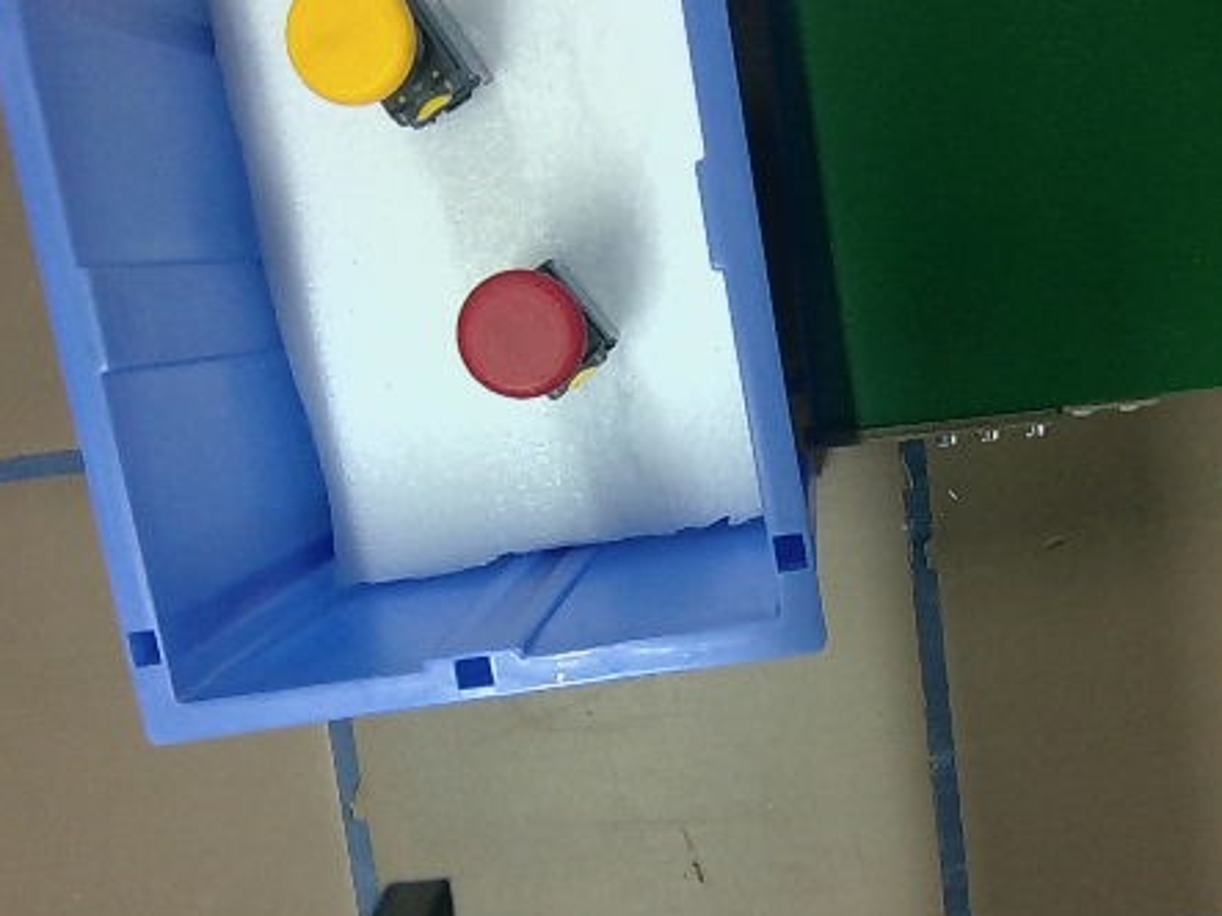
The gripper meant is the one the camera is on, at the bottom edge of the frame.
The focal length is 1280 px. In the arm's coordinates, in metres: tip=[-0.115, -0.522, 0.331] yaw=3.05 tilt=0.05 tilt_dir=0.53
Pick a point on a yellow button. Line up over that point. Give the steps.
Yellow button: pixel (351, 28)
Going straight down, the gripper lands at: (809, 548)
Gap right in the picture: about -0.131 m
Gap up in the picture: about 0.149 m
Picture right, in the arm's axes = (cos(yaw), sin(yaw)) = (cos(3.05), sin(3.05)) = (-0.996, 0.091)
Picture up, in the arm's axes = (-sin(yaw), cos(yaw)) = (-0.091, -0.996)
Move = gap right * picture right + gap up * picture up = -0.131 * (-0.996, 0.091) + 0.149 * (-0.091, -0.996) = (0.117, -0.160) m
New position = tip + move = (-0.115, -0.522) + (0.117, -0.160) = (0.002, -0.682) m
Distance to move = sqrt(0.117^2 + (-0.160)^2) = 0.198 m
Lined up before moving (within 0.02 m)? 0.198 >= 0.02, so no
